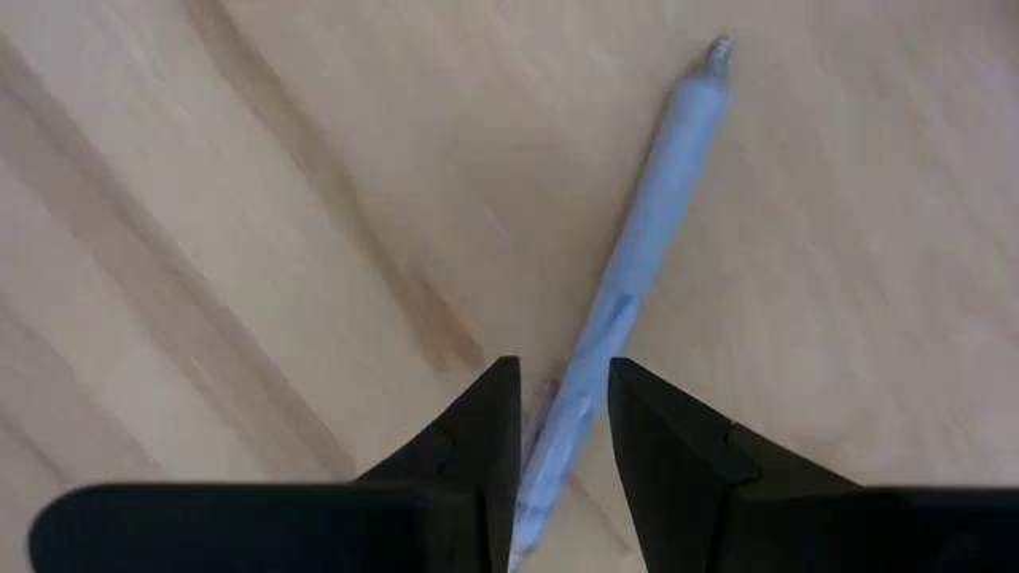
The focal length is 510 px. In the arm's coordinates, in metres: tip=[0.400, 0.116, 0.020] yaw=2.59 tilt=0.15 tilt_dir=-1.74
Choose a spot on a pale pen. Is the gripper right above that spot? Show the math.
Pale pen: at (629, 287)
Where the gripper would land: (558, 336)
Error right in the image ≈ 0.017 m
Error up in the image ≈ 0.015 m
Image right, in the arm's axes = (cos(yaw), sin(yaw)) = (cos(2.59), sin(2.59)) = (-0.852, 0.524)
Image up, in the arm's axes = (-sin(yaw), cos(yaw)) = (-0.524, -0.852)
Move = error right × image right + error up × image up = 0.017 × (-0.852, 0.524) + 0.015 × (-0.524, -0.852) = (-0.022, -0.004) m
Target = tip + move = (0.400, 0.116) + (-0.022, -0.004) = (0.378, 0.112) m
Distance to move = √((-0.022)² + (-0.004)²) = 0.022 m
Lined up (within 0.02 m)? 0.022 ≥ 0.02, so no
